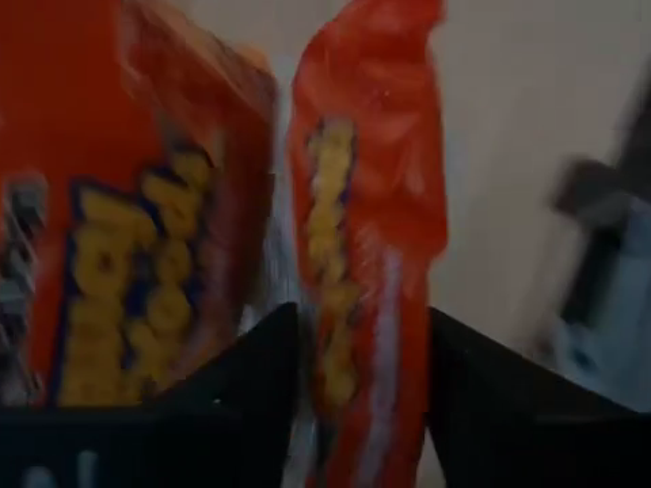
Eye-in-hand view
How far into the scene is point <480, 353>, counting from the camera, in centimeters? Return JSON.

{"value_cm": 7.6}

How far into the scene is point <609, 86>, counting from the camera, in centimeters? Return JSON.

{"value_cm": 20.6}

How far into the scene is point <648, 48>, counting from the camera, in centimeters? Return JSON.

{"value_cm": 20.6}

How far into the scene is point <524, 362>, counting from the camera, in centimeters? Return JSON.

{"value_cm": 7.3}

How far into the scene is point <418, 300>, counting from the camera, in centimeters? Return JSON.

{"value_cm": 7.8}

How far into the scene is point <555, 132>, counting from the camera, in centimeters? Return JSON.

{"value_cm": 20.5}

